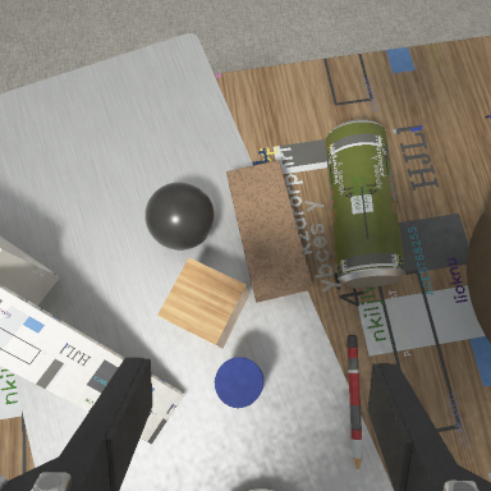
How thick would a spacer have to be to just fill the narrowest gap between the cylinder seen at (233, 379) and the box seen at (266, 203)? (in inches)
1.9 in
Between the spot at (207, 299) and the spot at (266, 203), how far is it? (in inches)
3.8 in
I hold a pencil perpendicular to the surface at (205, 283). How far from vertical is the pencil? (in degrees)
0°
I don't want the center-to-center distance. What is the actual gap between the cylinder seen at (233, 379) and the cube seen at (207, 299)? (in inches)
0.6 in
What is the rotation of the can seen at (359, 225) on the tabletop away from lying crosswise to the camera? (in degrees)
88°
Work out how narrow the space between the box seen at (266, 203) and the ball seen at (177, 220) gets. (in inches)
0.7 in
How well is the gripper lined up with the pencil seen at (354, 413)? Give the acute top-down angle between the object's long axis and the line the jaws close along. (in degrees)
89°
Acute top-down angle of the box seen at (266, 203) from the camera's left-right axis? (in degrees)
78°
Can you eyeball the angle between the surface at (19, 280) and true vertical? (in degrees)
0°
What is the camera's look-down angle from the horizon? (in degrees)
73°
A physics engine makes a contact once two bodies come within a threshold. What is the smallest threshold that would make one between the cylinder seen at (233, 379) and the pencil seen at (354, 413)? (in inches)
2.7 in
